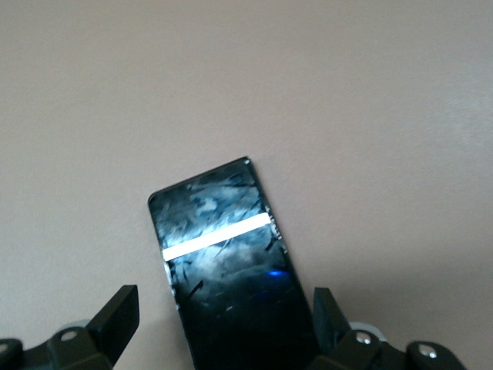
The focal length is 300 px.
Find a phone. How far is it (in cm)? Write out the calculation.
Pixel: (243, 308)
Edges: (173, 294), (289, 258)
Size in pixels = √((289 − 173)² + (294 − 258)²) = 121 px
Actual size ≈ 7.3 cm
Depth = focal length × actual size ÷ size in pixels = 300 × 7.3 ÷ 121 = 18.1 cm
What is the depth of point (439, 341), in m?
0.167
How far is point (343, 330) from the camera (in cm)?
11.4
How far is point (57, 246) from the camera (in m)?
0.202
